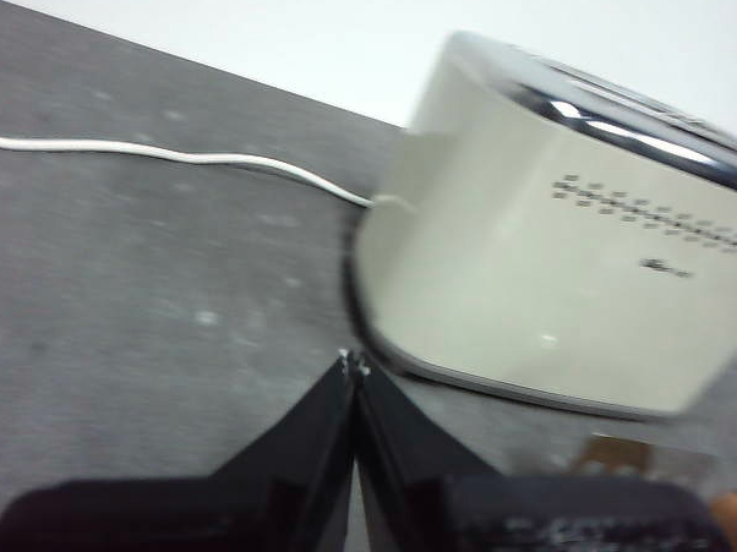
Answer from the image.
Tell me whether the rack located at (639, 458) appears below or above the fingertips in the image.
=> below
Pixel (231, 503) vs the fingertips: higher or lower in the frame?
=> lower
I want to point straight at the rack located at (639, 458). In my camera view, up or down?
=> down
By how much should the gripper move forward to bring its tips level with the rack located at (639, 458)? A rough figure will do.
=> approx. 10 centimeters
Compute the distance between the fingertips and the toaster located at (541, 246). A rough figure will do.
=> approx. 17 centimeters
